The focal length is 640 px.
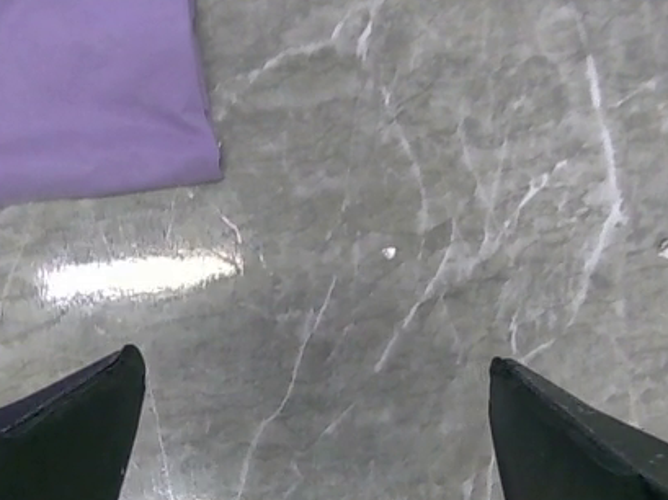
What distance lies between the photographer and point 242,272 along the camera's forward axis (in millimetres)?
347

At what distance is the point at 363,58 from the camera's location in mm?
367

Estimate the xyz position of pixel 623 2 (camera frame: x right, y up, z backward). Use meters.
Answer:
(0.178, 0.152, -0.400)

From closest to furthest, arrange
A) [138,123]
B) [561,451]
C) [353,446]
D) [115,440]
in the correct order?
[561,451] → [115,440] → [138,123] → [353,446]

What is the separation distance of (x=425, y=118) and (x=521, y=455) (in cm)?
27.6

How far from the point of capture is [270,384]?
13.61 inches

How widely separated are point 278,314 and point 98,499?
0.229m

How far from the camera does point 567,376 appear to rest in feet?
1.237

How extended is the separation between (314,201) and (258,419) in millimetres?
123

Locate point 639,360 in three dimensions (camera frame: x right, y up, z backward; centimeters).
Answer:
(18.8, -6.8, -38.6)

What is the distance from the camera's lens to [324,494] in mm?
347

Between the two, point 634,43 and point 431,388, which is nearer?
point 431,388

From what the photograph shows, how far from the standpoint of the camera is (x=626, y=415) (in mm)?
382

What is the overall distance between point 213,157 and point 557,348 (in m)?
0.227

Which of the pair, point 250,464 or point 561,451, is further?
point 250,464

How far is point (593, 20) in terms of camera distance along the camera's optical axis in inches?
15.56

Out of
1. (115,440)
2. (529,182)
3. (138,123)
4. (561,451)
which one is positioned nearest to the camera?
(561,451)

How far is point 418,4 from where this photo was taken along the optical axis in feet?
1.232

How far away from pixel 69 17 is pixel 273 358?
0.654ft

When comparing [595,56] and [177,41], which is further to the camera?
[595,56]

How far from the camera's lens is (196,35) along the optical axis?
0.350 meters

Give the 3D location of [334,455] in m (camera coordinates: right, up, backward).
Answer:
(0.000, -0.114, -0.349)

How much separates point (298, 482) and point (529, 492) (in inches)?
9.89
